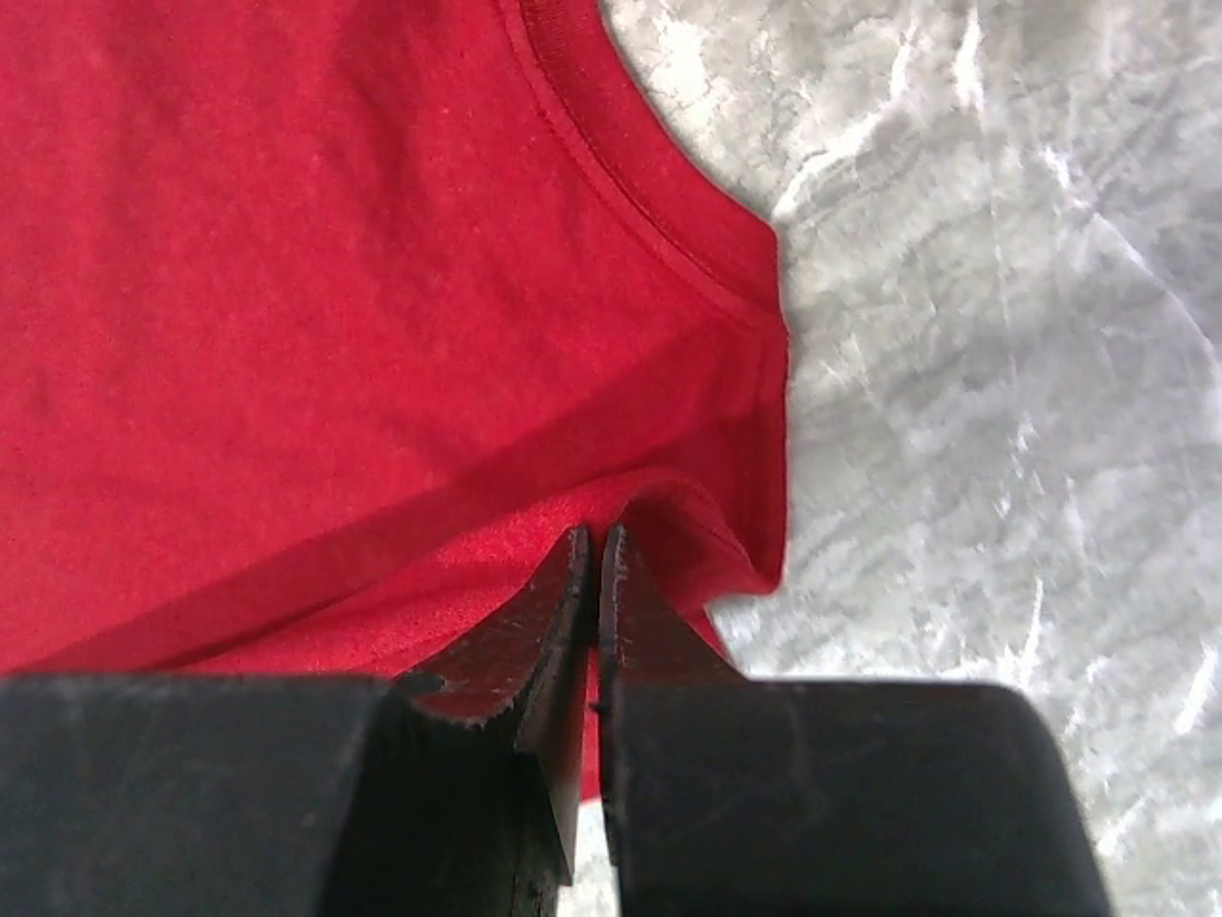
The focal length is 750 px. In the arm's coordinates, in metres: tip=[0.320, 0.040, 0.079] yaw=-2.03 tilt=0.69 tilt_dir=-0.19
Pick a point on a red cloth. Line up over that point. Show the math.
Red cloth: pixel (379, 300)
Where the gripper would land: (656, 476)
Error right in the picture ≈ -0.084 m
Error up in the picture ≈ 0.048 m
Picture right, in the arm's axes = (cos(yaw), sin(yaw)) = (cos(-2.03), sin(-2.03)) = (-0.443, -0.896)
Picture up, in the arm's axes = (-sin(yaw), cos(yaw)) = (0.896, -0.443)
Move = error right × picture right + error up × picture up = -0.084 × (-0.443, -0.896) + 0.048 × (0.896, -0.443) = (0.080, 0.054) m
Goal = tip + move = (0.320, 0.040) + (0.080, 0.054) = (0.400, 0.094) m
Distance to move = √(0.080² + 0.054²) = 0.097 m
Already lined up (within 0.02 m)? 0.097 ≥ 0.02, so no
